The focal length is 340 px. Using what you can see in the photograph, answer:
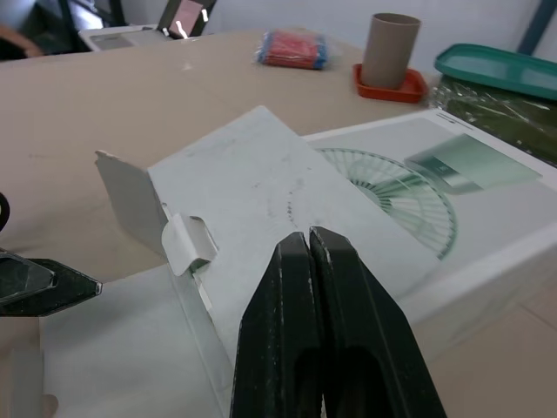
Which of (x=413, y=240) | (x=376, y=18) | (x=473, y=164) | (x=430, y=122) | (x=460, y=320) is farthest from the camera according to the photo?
(x=376, y=18)

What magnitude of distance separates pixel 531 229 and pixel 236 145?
0.550 feet

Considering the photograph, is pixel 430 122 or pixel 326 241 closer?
pixel 326 241

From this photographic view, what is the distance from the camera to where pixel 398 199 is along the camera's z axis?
19.2cm

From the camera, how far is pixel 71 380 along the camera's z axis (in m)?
0.189

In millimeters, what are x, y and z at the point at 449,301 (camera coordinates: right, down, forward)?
(71, 38, 142)

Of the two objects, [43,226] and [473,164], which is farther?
[43,226]

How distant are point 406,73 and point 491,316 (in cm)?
44.9

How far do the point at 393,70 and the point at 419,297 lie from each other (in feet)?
1.452

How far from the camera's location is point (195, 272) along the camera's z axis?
0.148 meters

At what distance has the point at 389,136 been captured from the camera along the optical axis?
0.250m

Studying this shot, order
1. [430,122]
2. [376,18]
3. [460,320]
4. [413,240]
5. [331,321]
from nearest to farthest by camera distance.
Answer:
[331,321] < [413,240] < [460,320] < [430,122] < [376,18]

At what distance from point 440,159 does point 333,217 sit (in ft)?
0.384

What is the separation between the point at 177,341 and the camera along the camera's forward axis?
209mm

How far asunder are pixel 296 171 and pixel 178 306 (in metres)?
0.124

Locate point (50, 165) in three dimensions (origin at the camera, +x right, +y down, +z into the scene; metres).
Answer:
(-0.227, -0.045, 0.334)

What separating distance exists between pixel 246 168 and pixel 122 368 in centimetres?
13.5

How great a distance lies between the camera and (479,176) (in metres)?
0.216

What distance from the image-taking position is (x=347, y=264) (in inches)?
2.90

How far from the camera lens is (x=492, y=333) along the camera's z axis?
0.735 feet

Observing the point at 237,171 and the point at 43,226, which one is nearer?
the point at 237,171

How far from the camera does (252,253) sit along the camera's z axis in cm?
14.9

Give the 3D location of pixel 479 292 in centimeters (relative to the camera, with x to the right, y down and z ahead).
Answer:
(9.2, 3.7, 15.7)
